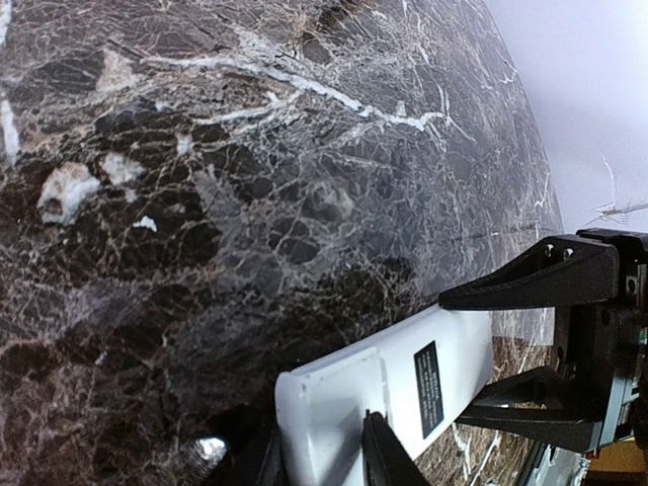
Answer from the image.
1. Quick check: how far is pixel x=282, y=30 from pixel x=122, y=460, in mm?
~155 mm
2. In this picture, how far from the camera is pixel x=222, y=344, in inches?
~3.6 in
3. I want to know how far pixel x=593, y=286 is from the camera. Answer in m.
~0.106 m
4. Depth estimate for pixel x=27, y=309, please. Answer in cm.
~5.9 cm
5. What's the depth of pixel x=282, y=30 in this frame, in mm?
~122 mm
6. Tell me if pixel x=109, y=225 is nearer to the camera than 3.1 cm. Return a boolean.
false
